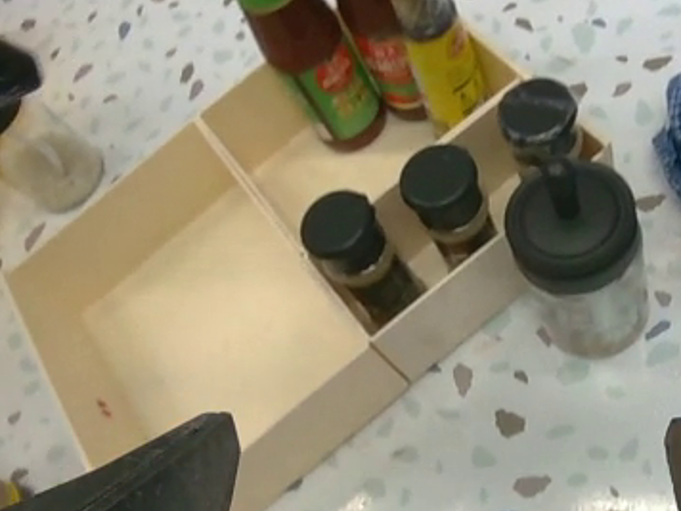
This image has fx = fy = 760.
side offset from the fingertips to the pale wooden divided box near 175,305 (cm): left: 19.9
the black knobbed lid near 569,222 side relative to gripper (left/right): right
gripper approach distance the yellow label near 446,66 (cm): 32.3
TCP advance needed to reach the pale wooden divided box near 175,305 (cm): 28.0
